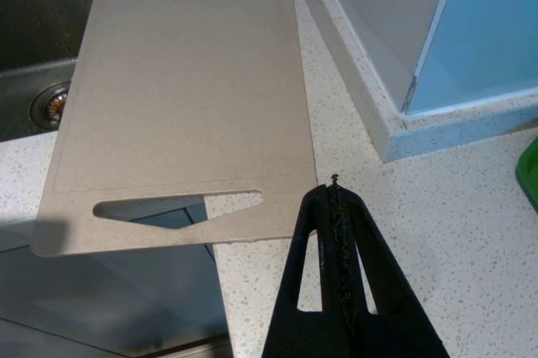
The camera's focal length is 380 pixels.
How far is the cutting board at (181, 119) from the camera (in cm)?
37.4
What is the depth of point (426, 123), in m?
0.32
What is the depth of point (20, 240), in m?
0.34
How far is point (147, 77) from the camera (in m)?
0.40
